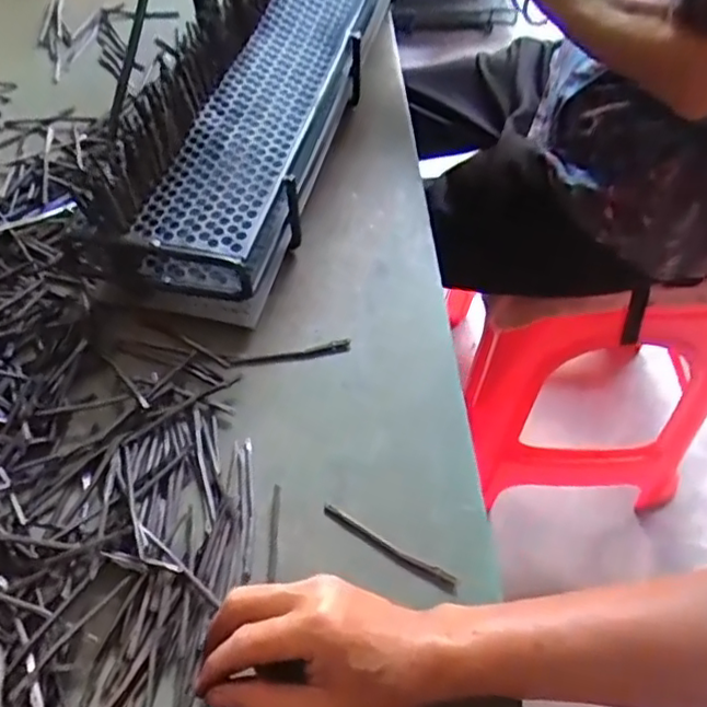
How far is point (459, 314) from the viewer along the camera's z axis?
136.0 cm

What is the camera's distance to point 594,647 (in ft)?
1.19

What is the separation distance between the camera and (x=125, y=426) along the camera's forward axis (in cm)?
50.0

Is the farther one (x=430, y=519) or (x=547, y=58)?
(x=547, y=58)

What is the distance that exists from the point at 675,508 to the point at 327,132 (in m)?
0.89

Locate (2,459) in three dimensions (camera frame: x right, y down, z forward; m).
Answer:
(-0.232, 0.070, 0.453)

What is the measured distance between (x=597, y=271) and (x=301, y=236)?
346 mm

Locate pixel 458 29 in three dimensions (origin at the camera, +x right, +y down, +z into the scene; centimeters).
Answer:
(33.4, -103.8, 219.3)

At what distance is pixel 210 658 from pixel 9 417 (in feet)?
0.77

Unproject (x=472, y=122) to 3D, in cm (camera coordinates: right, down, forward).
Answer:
(15.8, -30.8, 91.3)

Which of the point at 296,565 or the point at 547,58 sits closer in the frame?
the point at 296,565

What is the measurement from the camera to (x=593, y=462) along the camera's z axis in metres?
1.01

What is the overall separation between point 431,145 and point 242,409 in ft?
2.13

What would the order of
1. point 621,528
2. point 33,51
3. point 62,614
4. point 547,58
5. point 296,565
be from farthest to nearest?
point 621,528 > point 547,58 > point 33,51 > point 296,565 > point 62,614

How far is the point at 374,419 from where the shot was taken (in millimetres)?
495

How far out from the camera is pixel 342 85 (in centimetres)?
66.2

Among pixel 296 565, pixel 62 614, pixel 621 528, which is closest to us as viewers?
pixel 62 614

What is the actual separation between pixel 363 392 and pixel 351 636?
0.20 m

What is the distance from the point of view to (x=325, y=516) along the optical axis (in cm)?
45.5

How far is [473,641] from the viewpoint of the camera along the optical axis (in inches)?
14.25

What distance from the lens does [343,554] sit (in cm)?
43.8

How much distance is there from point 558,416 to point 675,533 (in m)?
0.27

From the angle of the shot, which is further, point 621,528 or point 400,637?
point 621,528
